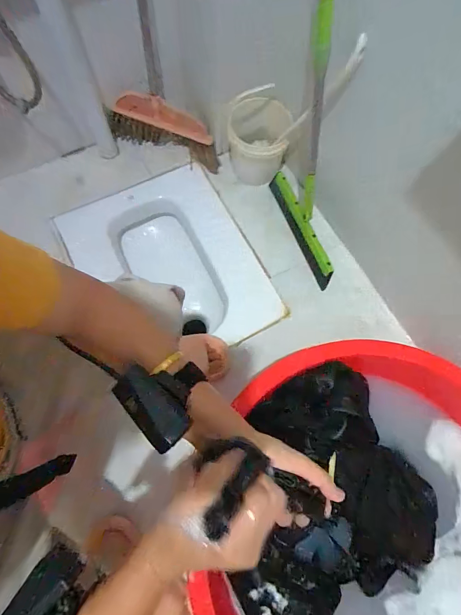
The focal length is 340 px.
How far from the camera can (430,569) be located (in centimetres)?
60.8

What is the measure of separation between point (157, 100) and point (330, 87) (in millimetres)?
423

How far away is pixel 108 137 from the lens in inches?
37.49

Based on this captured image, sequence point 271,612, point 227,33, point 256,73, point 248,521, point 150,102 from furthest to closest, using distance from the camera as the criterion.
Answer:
1. point 150,102
2. point 256,73
3. point 227,33
4. point 271,612
5. point 248,521

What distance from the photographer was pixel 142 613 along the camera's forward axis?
0.249m

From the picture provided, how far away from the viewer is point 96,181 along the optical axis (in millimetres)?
999

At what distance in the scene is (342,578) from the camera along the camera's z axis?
598 mm

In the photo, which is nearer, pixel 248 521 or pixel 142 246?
pixel 248 521

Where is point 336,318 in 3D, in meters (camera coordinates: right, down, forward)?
(0.267, 0.028, 0.852)

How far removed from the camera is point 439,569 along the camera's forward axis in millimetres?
605

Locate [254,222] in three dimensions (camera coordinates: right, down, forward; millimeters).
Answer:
(70, -244, 968)

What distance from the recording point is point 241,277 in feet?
2.934

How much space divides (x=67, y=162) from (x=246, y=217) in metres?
0.529

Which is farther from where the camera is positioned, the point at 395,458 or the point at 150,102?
the point at 150,102

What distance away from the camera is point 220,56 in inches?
28.07

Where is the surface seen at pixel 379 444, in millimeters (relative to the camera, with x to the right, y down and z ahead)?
(301, 277, 681)

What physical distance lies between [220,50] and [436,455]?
928 mm

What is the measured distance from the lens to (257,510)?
244mm

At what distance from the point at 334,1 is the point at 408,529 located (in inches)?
35.77

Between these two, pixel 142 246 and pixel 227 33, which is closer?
pixel 227 33

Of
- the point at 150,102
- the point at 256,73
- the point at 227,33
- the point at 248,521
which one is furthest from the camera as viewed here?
the point at 150,102

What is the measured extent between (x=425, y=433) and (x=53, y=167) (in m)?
1.110

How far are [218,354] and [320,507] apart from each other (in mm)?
358
